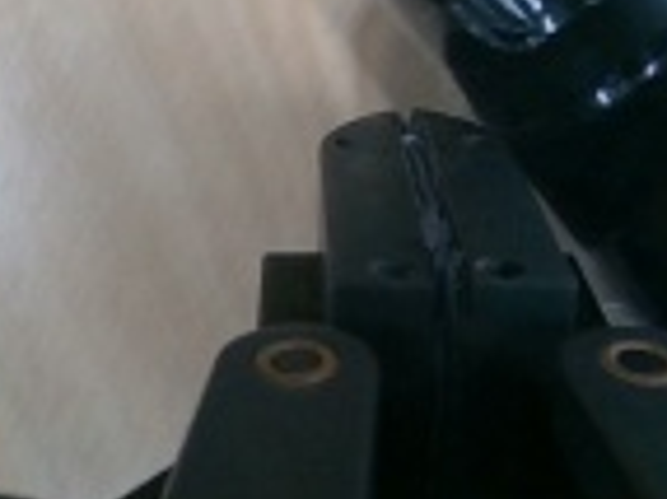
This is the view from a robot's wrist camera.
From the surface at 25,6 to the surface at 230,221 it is 38 mm.
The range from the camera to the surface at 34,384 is 133 mm.
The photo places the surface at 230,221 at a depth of 128 mm.
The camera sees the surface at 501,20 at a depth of 105 mm.
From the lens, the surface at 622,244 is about 89 mm away.
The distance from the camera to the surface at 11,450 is 134 mm.
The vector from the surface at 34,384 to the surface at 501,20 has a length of 75 mm.
